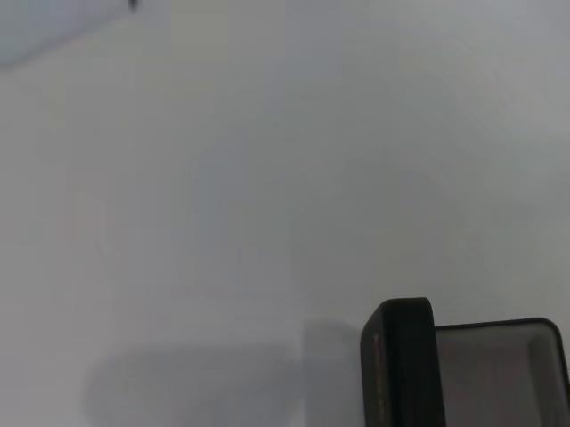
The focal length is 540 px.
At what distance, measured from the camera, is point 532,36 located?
32.8 centimetres

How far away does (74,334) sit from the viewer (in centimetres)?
27.7

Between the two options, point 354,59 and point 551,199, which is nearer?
point 551,199

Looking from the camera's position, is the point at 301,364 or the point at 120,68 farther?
the point at 120,68

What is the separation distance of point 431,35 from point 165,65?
167mm

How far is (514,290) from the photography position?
26.5 cm

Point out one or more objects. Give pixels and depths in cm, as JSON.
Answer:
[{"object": "case", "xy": [464, 374], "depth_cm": 25.3}]

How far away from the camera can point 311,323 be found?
0.877 ft

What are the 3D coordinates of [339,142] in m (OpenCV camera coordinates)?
(0.035, -0.042, 0.310)

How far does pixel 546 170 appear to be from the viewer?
0.290 metres

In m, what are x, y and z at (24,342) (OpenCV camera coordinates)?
(-0.129, 0.064, 0.278)

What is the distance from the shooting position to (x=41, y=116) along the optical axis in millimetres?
339

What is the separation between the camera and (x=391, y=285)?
0.272 metres

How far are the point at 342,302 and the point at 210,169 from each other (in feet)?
0.352

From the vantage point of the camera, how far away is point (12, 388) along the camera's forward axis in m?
0.268

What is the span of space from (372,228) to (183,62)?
0.164m

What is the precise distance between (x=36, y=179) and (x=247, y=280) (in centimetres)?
14.3

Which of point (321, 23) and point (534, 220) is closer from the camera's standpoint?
point (534, 220)
